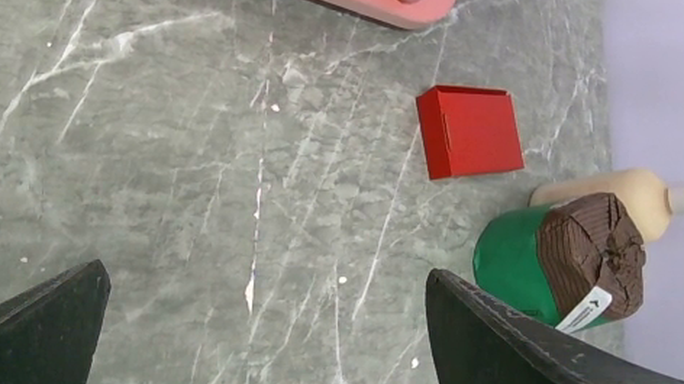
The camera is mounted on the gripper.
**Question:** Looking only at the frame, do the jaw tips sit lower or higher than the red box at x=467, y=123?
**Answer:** lower

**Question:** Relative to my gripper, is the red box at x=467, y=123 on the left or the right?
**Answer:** right

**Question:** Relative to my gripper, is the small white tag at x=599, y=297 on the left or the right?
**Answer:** right

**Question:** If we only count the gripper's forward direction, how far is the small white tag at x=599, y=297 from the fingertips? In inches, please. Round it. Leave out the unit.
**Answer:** 6

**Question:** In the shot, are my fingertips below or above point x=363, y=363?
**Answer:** above

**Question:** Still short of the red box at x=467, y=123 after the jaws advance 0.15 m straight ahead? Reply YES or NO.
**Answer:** YES

